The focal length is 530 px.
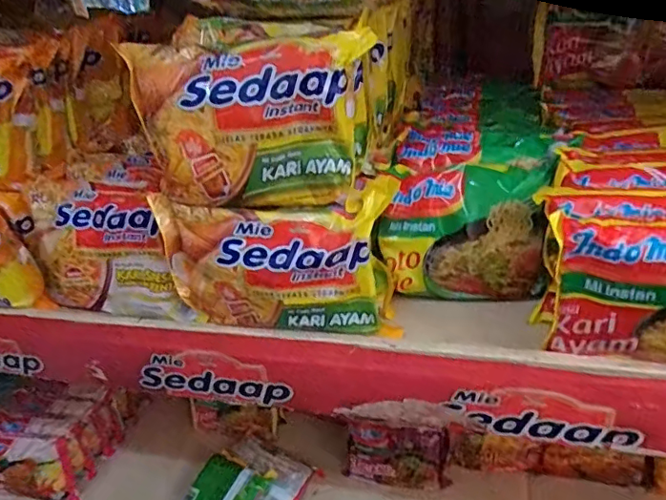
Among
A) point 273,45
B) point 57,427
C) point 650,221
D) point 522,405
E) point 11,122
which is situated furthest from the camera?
point 57,427

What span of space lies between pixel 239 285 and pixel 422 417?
0.490 ft

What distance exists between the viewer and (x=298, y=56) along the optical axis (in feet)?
0.96

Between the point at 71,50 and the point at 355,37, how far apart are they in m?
0.29

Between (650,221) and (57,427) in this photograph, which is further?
(57,427)

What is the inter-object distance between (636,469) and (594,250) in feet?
1.83

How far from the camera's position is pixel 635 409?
0.31m

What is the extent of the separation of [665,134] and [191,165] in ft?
1.09

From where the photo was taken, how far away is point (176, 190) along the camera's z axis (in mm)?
336

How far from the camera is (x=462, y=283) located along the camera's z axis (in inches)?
14.66

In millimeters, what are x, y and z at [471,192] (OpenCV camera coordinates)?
(94, -39, 362)

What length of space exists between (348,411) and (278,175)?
0.17 meters

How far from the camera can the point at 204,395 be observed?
408mm

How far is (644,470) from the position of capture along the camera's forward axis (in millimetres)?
675

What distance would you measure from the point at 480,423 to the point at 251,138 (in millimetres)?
228

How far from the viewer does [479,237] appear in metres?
0.36

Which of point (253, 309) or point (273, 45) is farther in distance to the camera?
point (253, 309)

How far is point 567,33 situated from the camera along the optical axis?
496 mm

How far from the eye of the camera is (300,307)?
0.34m

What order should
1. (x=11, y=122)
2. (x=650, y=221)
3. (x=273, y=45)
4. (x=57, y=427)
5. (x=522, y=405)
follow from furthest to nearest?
(x=57, y=427), (x=11, y=122), (x=522, y=405), (x=273, y=45), (x=650, y=221)

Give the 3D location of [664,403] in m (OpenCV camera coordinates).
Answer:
(0.188, 0.087, 0.303)

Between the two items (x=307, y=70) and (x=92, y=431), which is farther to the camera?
(x=92, y=431)

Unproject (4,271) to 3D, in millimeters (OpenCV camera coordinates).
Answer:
(-257, 17, 417)
